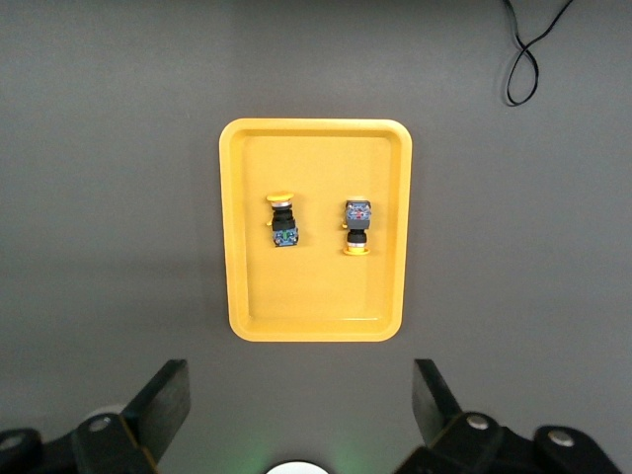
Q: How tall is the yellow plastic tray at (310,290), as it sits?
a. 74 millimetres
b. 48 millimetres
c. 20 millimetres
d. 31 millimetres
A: d
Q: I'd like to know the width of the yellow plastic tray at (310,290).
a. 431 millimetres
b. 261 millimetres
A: b
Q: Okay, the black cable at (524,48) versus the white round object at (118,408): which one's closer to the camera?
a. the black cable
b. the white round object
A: a
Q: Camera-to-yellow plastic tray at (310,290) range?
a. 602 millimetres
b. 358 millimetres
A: a
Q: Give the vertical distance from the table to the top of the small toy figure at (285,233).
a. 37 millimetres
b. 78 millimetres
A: a
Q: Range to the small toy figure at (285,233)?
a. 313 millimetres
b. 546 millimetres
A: b
